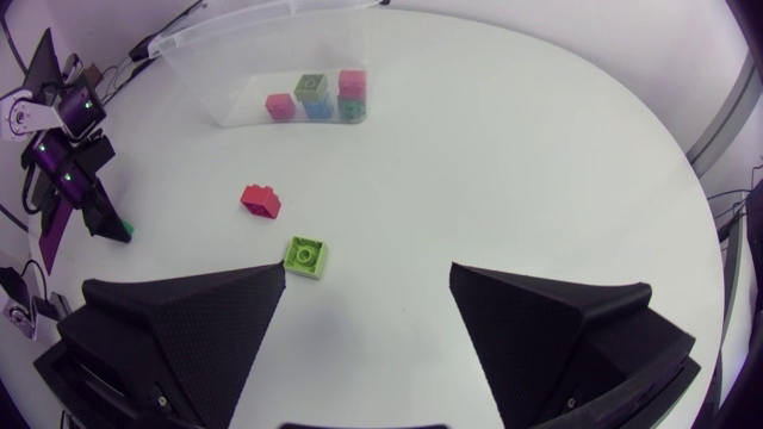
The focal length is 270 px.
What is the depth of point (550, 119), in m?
0.319
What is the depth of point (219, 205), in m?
0.292
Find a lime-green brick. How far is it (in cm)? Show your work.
Position in the image: (306, 254)
Endpoints: (300, 274), (310, 239)
Apparent size = sqrt((310 - 300)**2 + (274 - 239)**2) = 36 px
True size ~ 3.4 cm
Depth = focal length * true size / apparent size = 270 * 3.4 / 36 = 25.5 cm
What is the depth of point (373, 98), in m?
0.356
